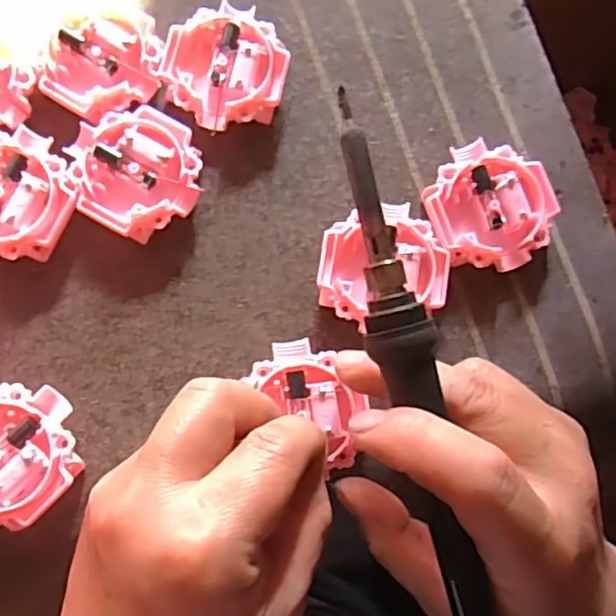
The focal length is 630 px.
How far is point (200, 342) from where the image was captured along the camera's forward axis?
0.262 meters

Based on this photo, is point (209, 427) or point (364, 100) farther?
point (364, 100)

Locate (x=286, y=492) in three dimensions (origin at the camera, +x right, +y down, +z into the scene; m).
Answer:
(-0.007, 0.057, 0.189)

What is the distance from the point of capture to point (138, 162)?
0.260m

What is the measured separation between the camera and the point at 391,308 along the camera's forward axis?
199 millimetres

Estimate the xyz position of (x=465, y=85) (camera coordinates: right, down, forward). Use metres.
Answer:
(0.071, -0.101, 0.294)

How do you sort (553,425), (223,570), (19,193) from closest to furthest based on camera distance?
(223,570) → (553,425) → (19,193)

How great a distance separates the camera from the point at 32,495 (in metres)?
0.231

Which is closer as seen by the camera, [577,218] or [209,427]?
[209,427]

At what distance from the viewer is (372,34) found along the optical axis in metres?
0.295

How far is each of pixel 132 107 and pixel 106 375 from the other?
0.114 m

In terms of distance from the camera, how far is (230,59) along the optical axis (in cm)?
27.3

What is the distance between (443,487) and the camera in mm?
177

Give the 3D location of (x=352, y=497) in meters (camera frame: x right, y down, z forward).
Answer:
(0.016, 0.071, 0.230)

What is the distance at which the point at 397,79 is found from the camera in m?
0.291

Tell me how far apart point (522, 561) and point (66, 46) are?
0.865 feet

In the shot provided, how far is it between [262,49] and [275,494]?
0.188 m

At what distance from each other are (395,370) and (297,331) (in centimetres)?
7.4

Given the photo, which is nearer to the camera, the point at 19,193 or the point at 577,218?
the point at 19,193

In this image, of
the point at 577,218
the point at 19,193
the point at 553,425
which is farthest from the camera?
the point at 577,218

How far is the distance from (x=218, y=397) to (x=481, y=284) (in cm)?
13.2

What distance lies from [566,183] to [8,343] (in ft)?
0.822

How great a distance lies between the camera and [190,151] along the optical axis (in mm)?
266
